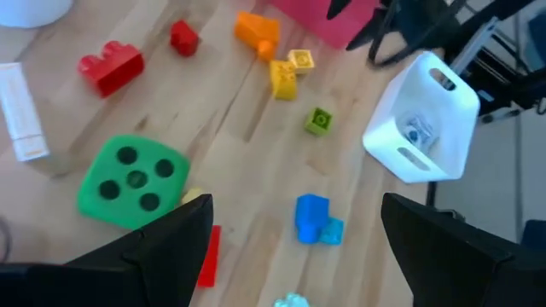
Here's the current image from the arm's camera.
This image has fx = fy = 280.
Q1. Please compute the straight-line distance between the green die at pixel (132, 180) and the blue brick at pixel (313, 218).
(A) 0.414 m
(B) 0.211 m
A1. (B) 0.211 m

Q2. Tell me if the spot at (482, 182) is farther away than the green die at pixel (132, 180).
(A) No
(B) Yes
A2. (B) Yes

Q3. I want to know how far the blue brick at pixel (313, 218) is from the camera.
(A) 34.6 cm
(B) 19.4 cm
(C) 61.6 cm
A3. (A) 34.6 cm

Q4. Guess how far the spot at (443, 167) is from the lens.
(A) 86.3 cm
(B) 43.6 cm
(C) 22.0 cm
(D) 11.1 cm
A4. (B) 43.6 cm

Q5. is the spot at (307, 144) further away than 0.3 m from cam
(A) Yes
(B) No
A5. (A) Yes

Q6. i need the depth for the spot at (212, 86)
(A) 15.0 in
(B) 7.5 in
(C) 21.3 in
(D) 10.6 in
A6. (A) 15.0 in

